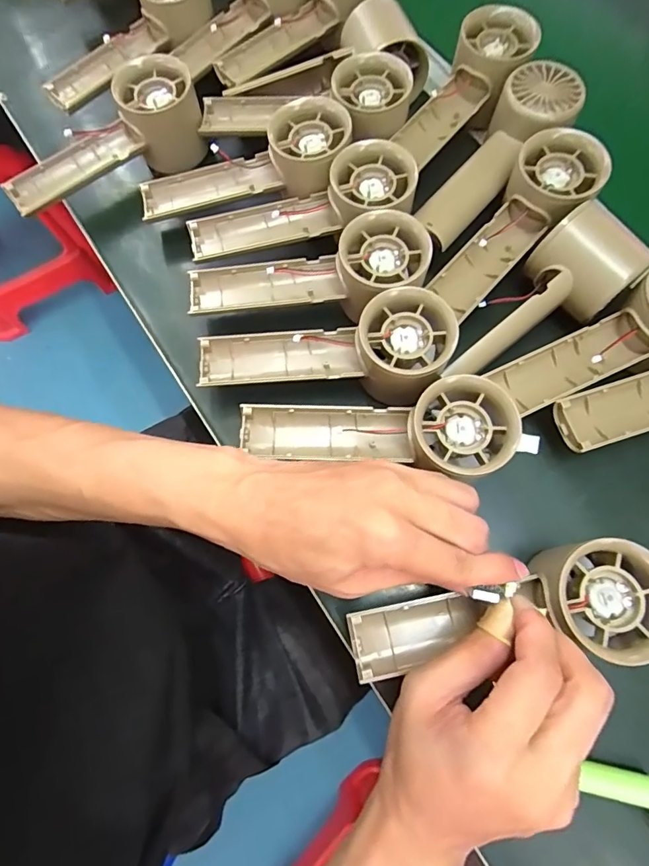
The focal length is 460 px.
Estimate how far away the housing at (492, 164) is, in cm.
31.9
